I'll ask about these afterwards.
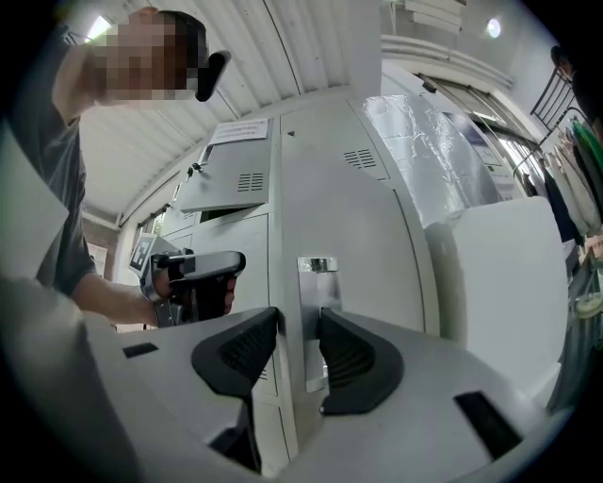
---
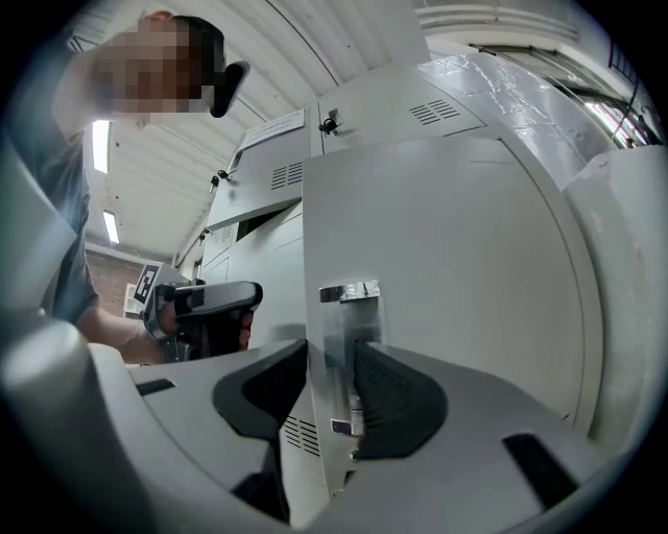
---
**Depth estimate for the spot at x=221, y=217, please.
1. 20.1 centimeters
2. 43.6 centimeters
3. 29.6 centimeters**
3

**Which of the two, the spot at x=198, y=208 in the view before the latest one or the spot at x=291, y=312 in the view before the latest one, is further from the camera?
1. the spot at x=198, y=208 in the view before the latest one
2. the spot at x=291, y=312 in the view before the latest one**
1

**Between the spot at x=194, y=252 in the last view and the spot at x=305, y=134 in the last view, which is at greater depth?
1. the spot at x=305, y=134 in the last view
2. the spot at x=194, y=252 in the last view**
2

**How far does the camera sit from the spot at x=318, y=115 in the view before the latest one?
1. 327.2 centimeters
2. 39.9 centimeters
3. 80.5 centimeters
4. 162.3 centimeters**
2

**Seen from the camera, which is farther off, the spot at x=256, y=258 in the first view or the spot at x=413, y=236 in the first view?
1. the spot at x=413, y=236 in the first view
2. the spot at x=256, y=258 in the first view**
2

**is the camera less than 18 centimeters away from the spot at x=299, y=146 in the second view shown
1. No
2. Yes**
1

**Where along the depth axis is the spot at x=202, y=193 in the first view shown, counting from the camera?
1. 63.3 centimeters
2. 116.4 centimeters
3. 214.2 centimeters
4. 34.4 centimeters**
4

